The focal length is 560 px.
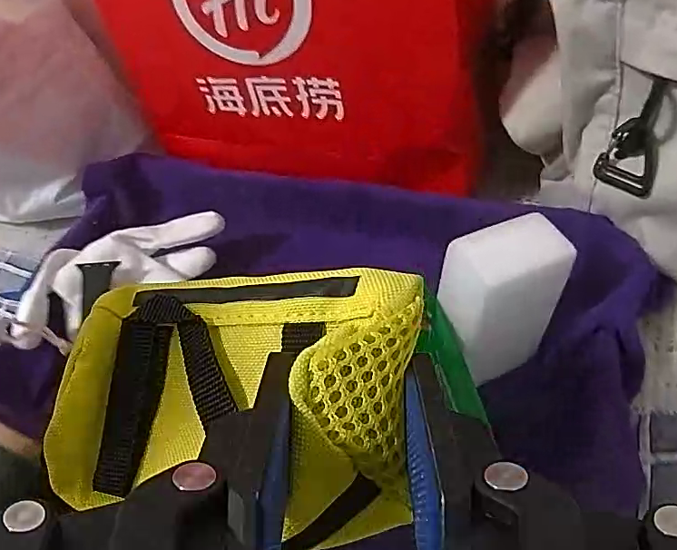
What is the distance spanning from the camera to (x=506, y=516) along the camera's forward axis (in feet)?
0.240

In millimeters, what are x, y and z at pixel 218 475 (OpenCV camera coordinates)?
(-18, 31, 80)

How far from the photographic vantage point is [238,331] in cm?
14.3

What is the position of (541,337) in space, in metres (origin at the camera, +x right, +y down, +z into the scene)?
(0.097, 0.031, 0.255)

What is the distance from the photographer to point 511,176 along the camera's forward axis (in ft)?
1.174

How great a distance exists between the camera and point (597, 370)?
0.766 feet

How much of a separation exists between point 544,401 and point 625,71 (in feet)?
0.546

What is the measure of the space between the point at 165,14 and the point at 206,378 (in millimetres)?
238

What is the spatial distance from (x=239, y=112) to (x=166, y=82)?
0.055m

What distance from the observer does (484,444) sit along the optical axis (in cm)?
9.0

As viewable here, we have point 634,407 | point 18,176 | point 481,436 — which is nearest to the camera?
point 481,436

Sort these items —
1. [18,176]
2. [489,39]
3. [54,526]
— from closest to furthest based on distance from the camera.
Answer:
[54,526] < [489,39] < [18,176]

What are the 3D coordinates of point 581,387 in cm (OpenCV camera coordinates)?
(11.1, 5.3, 23.7)

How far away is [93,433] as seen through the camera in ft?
0.445

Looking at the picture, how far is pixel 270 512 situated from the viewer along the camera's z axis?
0.265 feet

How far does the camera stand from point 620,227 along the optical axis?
27.2cm

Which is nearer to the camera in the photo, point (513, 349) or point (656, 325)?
point (513, 349)

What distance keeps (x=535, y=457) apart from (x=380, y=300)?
0.519ft

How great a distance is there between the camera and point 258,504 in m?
0.076

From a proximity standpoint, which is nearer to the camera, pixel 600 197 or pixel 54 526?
pixel 54 526

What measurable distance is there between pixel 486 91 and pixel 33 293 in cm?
29.2

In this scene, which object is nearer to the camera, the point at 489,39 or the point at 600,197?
the point at 600,197

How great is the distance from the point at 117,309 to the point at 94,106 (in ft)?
0.896
